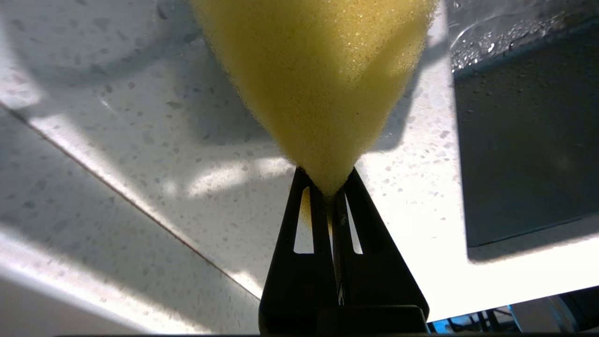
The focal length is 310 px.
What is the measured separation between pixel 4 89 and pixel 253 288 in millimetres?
176

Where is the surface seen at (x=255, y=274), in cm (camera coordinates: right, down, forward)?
(-3.2, 6.9, 20.9)

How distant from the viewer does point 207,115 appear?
119 mm

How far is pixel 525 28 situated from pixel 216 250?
378 mm

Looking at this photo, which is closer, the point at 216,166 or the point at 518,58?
the point at 216,166

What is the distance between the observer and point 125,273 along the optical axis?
13.2 cm

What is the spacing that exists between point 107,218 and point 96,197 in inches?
0.40

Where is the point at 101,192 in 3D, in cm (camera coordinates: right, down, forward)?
(-8.9, 0.8, 13.4)

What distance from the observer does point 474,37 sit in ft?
1.075

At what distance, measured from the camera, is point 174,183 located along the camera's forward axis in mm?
142

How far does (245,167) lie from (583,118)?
31.6cm

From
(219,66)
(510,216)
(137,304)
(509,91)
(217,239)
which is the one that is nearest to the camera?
(219,66)

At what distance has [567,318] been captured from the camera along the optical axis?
400mm

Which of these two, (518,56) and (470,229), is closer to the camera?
(470,229)

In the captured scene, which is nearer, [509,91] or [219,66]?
[219,66]

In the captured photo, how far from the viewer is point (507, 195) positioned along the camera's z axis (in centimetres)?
25.4

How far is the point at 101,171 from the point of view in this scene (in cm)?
13.3

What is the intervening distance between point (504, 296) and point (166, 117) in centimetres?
31.4

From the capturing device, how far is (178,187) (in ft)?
0.474

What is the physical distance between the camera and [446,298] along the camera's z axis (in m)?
0.266

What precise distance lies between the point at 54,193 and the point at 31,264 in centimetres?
2.6

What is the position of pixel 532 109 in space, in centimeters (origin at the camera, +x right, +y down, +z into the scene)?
(22.8, -6.3, 29.9)

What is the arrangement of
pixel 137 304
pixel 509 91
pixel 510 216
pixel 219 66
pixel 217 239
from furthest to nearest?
pixel 509 91
pixel 510 216
pixel 217 239
pixel 137 304
pixel 219 66
